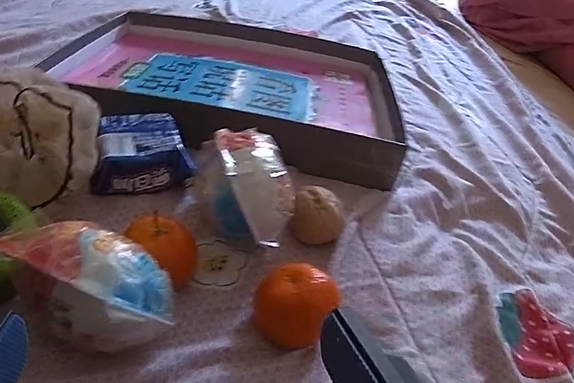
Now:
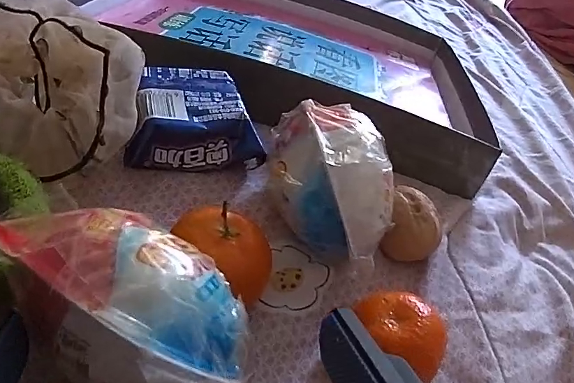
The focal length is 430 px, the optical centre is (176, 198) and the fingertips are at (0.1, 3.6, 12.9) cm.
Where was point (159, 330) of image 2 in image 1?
[112, 289]
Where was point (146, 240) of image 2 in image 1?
[98, 236]
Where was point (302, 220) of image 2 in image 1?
[219, 219]
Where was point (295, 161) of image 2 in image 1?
[211, 176]
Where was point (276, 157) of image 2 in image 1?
[200, 175]
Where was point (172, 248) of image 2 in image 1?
[115, 240]
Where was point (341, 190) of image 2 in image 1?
[243, 193]
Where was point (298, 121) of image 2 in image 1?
[214, 146]
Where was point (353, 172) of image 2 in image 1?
[250, 178]
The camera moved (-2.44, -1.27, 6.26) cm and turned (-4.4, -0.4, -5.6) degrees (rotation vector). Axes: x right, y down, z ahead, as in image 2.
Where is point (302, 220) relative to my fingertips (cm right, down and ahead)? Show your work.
Match in image 1: (219, 219)
Lens distortion: small
Corrected for the turn = (219, 219) rotated by (4.4, 0.4, 5.6) degrees = (221, 190)
Disparity in x = 221 - 302 = -81 px
Pixels from centre = 221 - 176 = 45 px
Depth = (focal length * move right - pixels from centre * move ahead) / disparity = (430 * (-2.44) - 45 * 6.26) / (-81) = (-1049.2 - 281.7) / (-81) = -1330.9 / (-81) = 16.4 cm
Right of the camera = (x - centre x) * depth / focal length = (302 - 176) * 16.4 / 430 = 4.8 cm
Down from the camera = (y - centre y) * depth / focal length = (220 - 198) * 16.4 / 430 = 0.8 cm
From the fingertips = (right, down, depth) - fingertips = (4.8, 0.8, 16.4) - (0.1, 3.6, 12.9) = (4.7, -2.8, 3.5) cm
Would the fingertips close on that exact spot? no
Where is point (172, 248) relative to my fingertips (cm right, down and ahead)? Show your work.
Match in image 1: (115, 240)
Lens distortion: small
Corrected for the turn = (115, 240) rotated by (4.4, 0.4, 5.6) degrees = (116, 201)
Disparity in x = 116 - 172 = -56 px
Pixels from centre = 116 - 176 = -60 px
Depth = (focal length * move right - pixels from centre * move ahead) / disparity = (430 * (-2.44) - (-60) * 6.26) / (-56) = (-1049.2 - (-375.6)) / (-56) = -673.6 / (-56) = 12.0 cm
Right of the camera = (x - centre x) * depth / focal length = (172 - 176) * 12.0 / 430 = -0.1 cm
Down from the camera = (y - centre y) * depth / focal length = (248 - 198) * 12.0 / 430 = 1.4 cm
From the fingertips = (right, down, depth) - fingertips = (-0.1, 1.4, 12.0) - (0.1, 3.6, 12.9) = (-0.2, -2.2, -0.9) cm
Would the fingertips close on that exact spot? no
